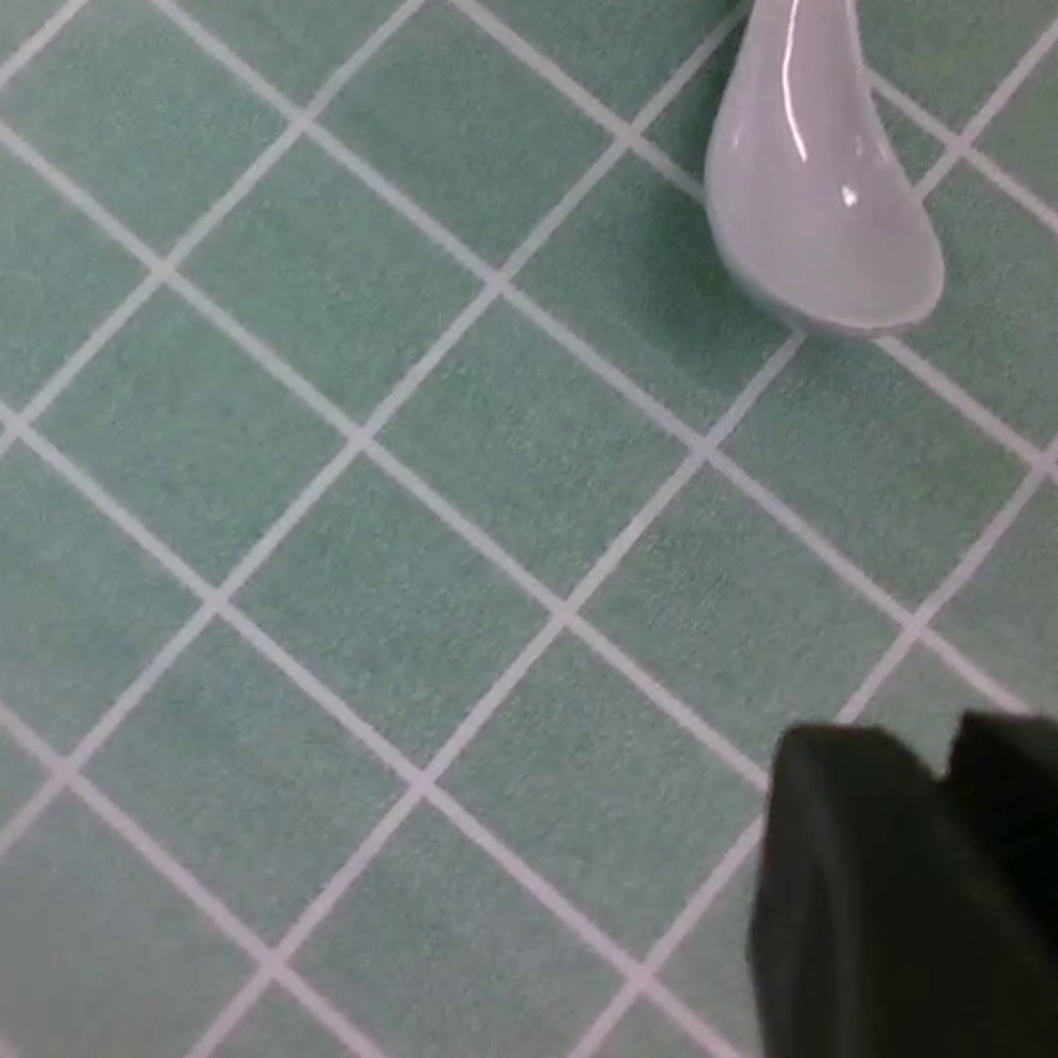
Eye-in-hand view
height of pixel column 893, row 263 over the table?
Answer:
It's 23 mm up.
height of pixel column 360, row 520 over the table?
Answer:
It's 0 mm up.
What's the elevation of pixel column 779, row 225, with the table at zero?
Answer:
It's 18 mm up.
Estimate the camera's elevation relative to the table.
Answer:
The camera is at 306 mm.
